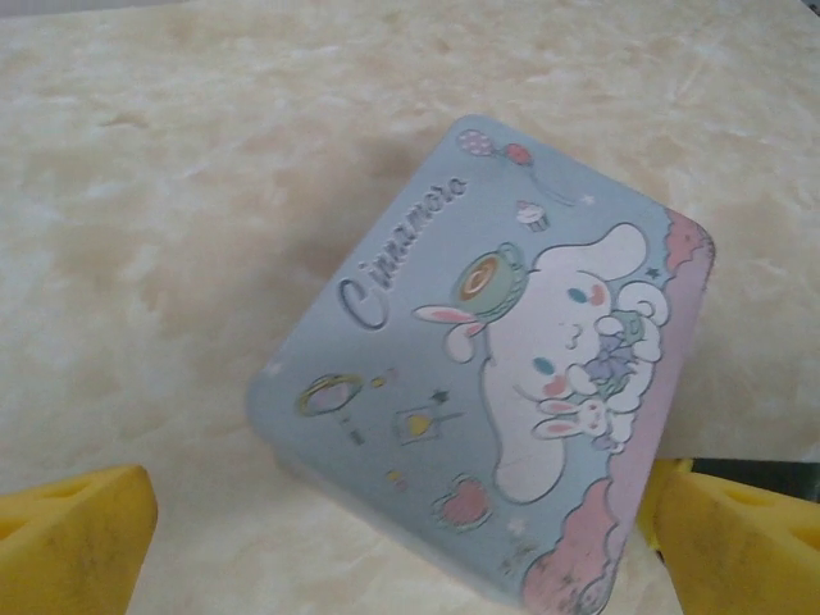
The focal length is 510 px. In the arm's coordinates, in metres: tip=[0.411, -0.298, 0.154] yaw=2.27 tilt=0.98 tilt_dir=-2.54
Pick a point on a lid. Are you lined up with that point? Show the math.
Lid: pixel (487, 359)
Where the gripper would land if it went straight down: (355, 551)
Gap right in the image ~ 0.039 m
Gap up in the image ~ 0.057 m
Image right, in the arm's axes = (cos(yaw), sin(yaw)) = (cos(2.27), sin(2.27)) = (-0.644, 0.765)
Image up, in the arm's axes = (-sin(yaw), cos(yaw)) = (-0.765, -0.644)
Move = gap right * image right + gap up * image up = 0.039 * (-0.644, 0.765) + 0.057 * (-0.765, -0.644) = (-0.069, -0.007) m
New position = tip + move = (0.411, -0.298) + (-0.069, -0.007) = (0.342, -0.305) m
Distance to move = sqrt((-0.069)**2 + (-0.007)**2) = 0.069 m
Lined up (within 0.02 m)? 0.069 >= 0.02, so no
